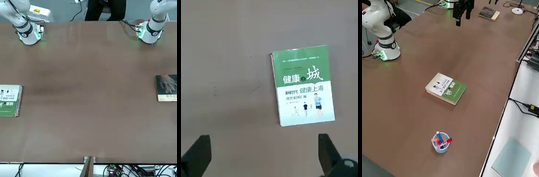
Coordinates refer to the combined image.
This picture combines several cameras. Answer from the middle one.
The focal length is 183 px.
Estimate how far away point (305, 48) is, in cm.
57.2
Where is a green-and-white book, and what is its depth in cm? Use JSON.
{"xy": [302, 85], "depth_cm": 57.9}
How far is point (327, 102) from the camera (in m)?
0.58
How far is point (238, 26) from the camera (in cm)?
60.8
